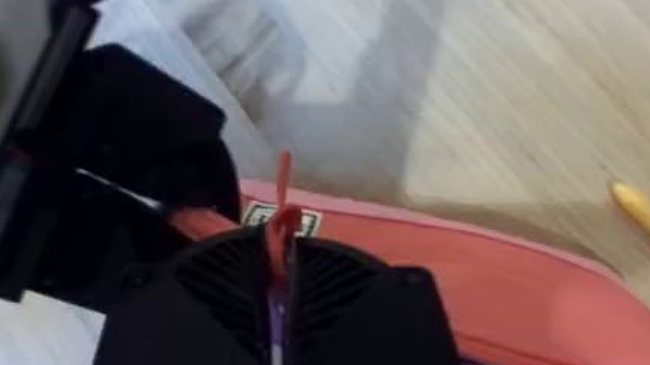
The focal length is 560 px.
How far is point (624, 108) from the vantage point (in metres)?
0.286

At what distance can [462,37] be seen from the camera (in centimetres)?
29.9

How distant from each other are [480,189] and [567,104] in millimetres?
59

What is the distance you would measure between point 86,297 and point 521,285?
15.9cm

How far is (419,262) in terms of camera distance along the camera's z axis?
237 mm

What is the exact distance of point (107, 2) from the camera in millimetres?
331

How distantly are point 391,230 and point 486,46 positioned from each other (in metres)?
0.114

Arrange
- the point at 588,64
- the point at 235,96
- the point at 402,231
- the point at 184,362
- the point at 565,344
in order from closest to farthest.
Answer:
the point at 184,362
the point at 565,344
the point at 402,231
the point at 588,64
the point at 235,96

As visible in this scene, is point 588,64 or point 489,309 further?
point 588,64

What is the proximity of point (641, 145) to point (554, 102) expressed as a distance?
0.144 feet

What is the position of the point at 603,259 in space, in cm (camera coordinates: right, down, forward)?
(13.4, 3.7, 28.2)

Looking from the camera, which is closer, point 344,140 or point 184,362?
point 184,362

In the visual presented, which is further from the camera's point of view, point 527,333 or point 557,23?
point 557,23

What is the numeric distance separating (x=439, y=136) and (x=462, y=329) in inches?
4.74

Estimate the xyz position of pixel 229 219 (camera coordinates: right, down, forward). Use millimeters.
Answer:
(-40, 16, 232)

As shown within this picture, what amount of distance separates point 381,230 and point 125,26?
200 mm

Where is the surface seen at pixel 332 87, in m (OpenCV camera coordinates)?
(0.004, -0.052, 0.308)

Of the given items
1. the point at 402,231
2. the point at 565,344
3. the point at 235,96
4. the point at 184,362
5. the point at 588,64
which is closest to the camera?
the point at 184,362

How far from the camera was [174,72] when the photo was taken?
1.056ft

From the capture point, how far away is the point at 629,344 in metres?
0.203

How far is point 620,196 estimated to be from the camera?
280 millimetres

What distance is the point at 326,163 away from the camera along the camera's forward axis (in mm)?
305

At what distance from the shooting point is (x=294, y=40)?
0.312 metres
